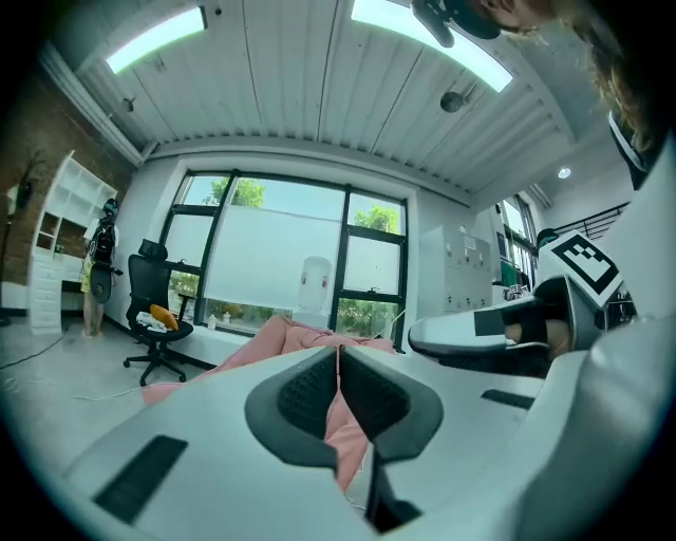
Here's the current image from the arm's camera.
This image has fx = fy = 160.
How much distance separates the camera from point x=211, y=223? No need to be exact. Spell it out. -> One hundred eighty centimetres
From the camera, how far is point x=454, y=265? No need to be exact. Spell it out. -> One hundred forty-seven centimetres
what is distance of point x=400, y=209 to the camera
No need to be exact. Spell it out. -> Two hundred thirty-six centimetres
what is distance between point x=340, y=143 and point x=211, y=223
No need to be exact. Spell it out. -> Two hundred three centimetres
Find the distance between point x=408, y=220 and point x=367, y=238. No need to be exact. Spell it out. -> Seventy-four centimetres
